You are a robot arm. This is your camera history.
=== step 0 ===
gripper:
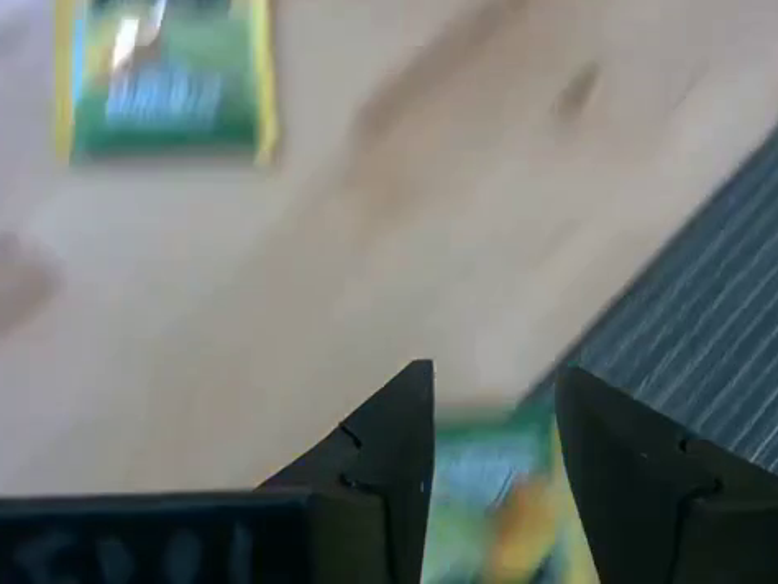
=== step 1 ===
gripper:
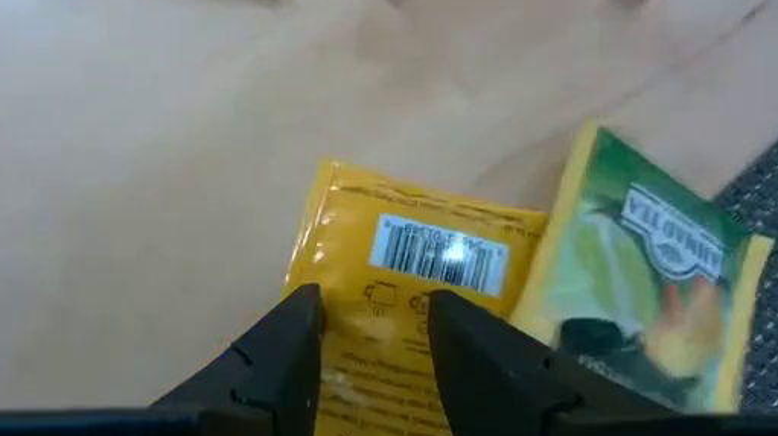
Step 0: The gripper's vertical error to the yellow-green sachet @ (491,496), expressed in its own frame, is 5.9 centimetres down.
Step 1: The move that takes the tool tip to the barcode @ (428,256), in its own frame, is 1.1 centimetres to the right, 1.2 centimetres up and 0.2 centimetres forward.
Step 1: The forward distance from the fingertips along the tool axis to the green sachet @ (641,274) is 0.7 centimetres.
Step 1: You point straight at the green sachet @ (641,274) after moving 6.2 centimetres to the right and 0.5 centimetres up.
